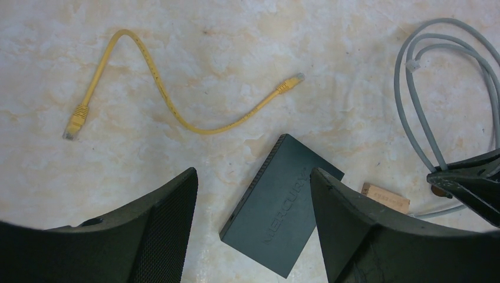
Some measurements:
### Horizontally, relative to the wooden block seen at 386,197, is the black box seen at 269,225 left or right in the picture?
left

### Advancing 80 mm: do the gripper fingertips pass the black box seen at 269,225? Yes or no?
Yes

